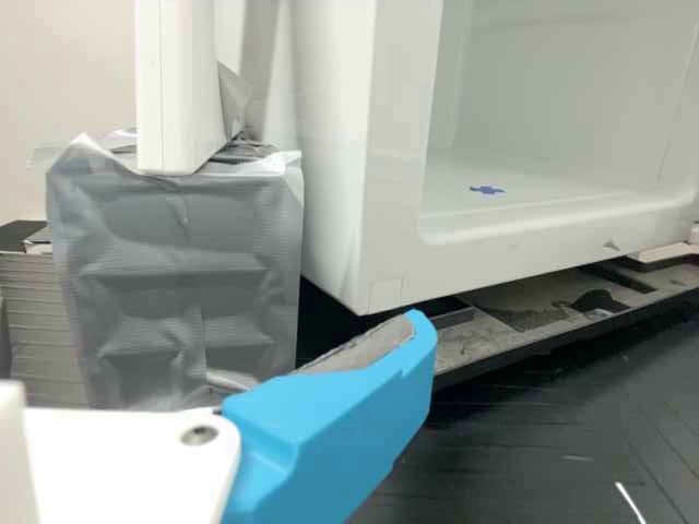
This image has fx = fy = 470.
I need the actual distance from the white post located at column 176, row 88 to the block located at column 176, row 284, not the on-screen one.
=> About 8 cm.
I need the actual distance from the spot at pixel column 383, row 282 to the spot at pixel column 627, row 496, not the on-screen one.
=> About 13 cm.
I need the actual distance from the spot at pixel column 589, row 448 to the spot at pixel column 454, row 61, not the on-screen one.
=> About 43 cm.
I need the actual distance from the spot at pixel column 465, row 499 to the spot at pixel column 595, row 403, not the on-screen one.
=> About 10 cm.
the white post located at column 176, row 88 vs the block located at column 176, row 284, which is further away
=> The block, I'd say.
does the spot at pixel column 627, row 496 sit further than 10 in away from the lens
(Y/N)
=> N.
